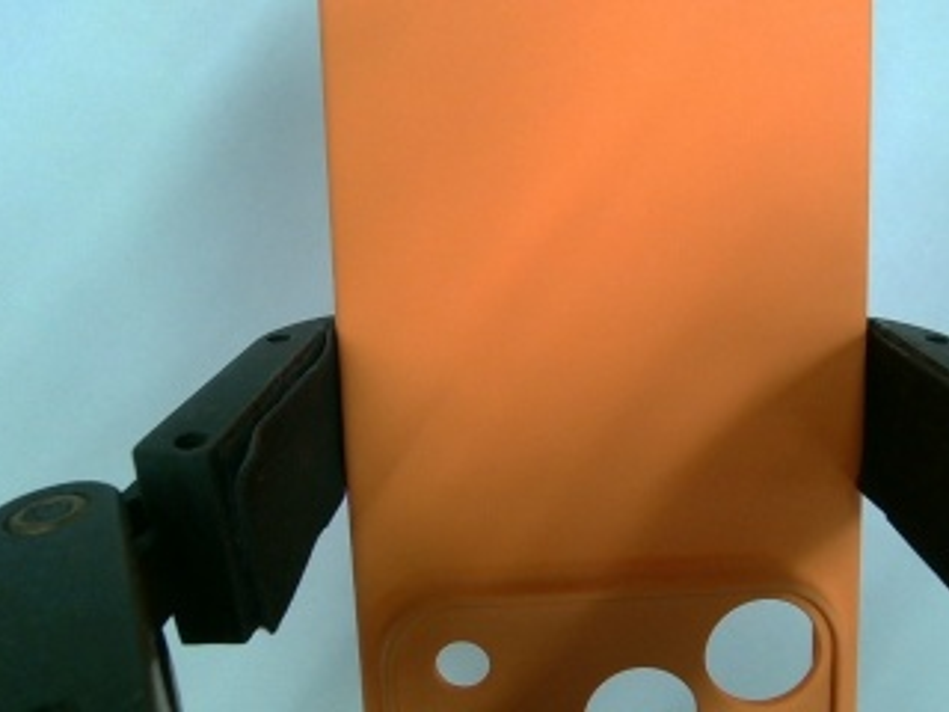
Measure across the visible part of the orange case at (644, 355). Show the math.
Actual size ≈ 7.0 cm
Opposite edges: (342, 355), (861, 355)
Size in the image = 861 − 342 = 519 px
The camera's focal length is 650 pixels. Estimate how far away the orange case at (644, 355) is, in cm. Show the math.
Depth = focal length × actual size ÷ size in the image = 650 × 7.0 ÷ 519 = 8.8 cm
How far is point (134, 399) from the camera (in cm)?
14.7
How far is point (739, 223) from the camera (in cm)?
8.4
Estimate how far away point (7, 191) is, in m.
0.141
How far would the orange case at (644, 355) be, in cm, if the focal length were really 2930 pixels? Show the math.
Depth = focal length × actual size ÷ size in the image = 2930 × 7.0 ÷ 519 = 39.5 cm
